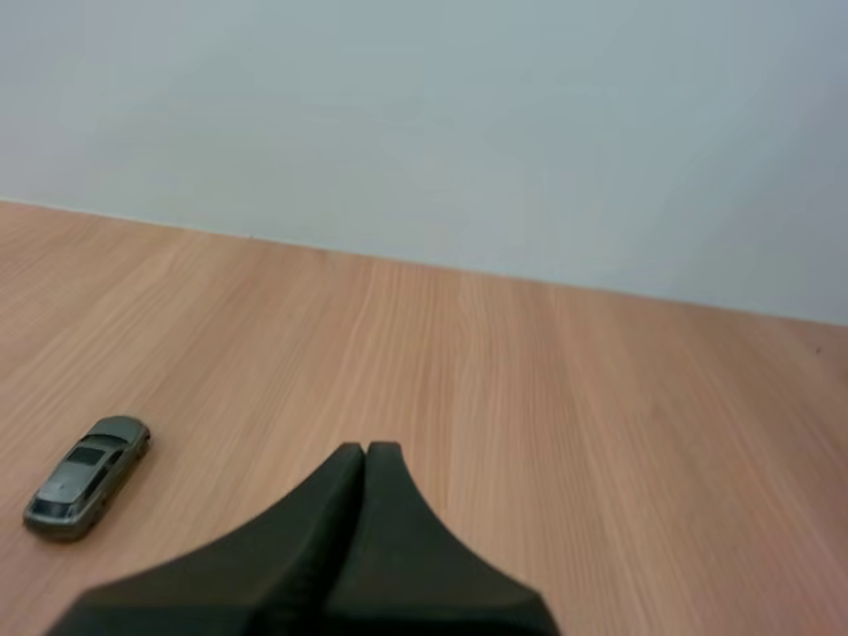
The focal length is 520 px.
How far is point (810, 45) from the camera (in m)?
0.371
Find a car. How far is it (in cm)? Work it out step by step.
Position in the image: (69, 504)
Edge pixels: (63, 458), (111, 496)
Size in the image = √((111 - 63)² + (496 - 458)²) = 61 px
Physical size ≈ 2.7 cm
Distance from the camera = focal length · physical size / size in the image = 520 · 2.7 / 61 = 23.0 cm
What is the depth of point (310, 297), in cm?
41.8
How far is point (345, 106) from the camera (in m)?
0.418
